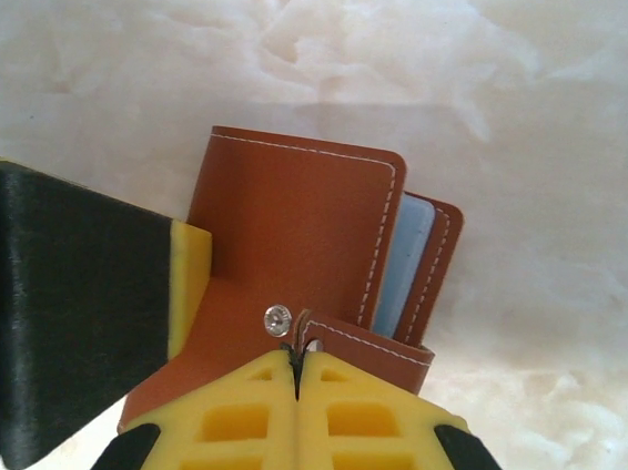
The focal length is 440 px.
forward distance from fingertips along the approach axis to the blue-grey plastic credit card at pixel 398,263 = 39 millimeters
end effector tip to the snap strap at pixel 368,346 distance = 28 millimeters
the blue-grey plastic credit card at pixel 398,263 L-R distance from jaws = 29 millimeters to the right
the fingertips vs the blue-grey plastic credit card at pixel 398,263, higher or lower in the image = lower
